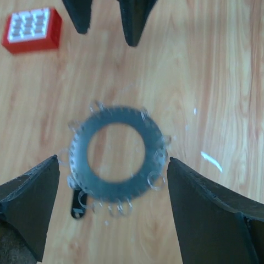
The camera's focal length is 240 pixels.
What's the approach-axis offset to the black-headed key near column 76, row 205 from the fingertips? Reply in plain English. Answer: Measured along the approach axis, the fingertips are short of the black-headed key near column 76, row 205 by 53 millimeters.
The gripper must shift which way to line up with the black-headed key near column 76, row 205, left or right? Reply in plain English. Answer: With the gripper as reference, the black-headed key near column 76, row 205 sits to the left.
